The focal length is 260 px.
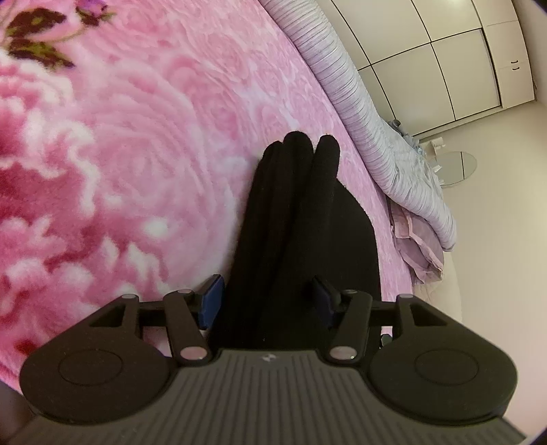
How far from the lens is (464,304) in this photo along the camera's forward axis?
1050mm

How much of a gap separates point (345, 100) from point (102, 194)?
2.437 feet

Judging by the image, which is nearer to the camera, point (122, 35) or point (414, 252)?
point (122, 35)

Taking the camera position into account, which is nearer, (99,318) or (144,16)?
(99,318)

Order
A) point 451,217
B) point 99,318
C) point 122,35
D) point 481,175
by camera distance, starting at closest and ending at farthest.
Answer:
1. point 99,318
2. point 122,35
3. point 451,217
4. point 481,175

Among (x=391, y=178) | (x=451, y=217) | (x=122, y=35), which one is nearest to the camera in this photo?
(x=122, y=35)

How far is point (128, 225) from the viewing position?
0.11m

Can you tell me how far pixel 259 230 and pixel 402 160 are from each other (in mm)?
1070

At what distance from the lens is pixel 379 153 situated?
2.624ft

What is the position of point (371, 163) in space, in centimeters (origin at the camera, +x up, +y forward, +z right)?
(19.0, 82.4, 36.0)

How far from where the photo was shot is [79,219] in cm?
8.8

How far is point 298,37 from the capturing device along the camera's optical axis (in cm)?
56.8

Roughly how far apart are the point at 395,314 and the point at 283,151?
0.15m

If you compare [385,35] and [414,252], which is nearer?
[414,252]

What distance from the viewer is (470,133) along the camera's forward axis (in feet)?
5.68

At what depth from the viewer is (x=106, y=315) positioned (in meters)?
0.07

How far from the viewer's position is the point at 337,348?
0.200ft

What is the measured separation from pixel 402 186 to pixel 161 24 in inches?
37.54

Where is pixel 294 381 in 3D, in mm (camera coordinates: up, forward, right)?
(-38, 50, 6)

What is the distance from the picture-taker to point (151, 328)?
0.10 metres

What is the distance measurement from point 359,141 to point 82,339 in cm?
85.1

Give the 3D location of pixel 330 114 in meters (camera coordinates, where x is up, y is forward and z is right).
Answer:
(0.279, 0.637, 0.168)

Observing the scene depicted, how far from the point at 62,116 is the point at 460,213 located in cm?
195.5
